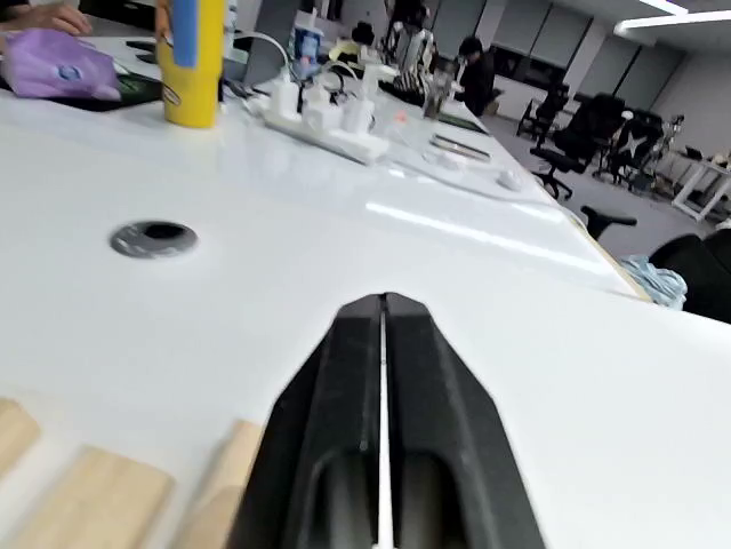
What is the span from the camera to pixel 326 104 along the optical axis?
624 mm

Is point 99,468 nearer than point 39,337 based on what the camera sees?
Yes

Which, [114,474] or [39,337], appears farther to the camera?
[39,337]

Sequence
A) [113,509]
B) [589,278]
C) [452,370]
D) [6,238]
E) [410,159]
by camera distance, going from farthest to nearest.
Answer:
1. [410,159]
2. [589,278]
3. [6,238]
4. [113,509]
5. [452,370]

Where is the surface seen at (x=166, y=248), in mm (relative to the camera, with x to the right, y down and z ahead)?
(-169, -36, 288)

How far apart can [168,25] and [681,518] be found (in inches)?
29.36

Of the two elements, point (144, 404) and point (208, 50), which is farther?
point (208, 50)

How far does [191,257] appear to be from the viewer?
0.289m

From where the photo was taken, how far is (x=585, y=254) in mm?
557

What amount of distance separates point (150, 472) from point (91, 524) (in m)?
0.024

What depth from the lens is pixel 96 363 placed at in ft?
0.633

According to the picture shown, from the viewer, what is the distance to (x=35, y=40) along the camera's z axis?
467 millimetres

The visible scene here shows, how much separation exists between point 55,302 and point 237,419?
145 mm

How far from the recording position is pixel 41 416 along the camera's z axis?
0.162m

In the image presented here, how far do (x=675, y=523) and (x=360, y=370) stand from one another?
0.263m

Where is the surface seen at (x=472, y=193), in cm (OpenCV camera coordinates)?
(19.3, -18.5, 65.4)

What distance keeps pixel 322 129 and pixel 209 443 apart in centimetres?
56.6

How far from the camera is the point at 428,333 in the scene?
0.072m

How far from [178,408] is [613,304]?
0.468m

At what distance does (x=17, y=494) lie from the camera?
13.5 centimetres

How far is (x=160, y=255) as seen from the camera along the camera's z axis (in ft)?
0.919

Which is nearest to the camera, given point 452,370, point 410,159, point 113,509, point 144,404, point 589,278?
point 452,370

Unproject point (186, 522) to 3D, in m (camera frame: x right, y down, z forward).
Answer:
(-0.074, 0.093, 0.140)
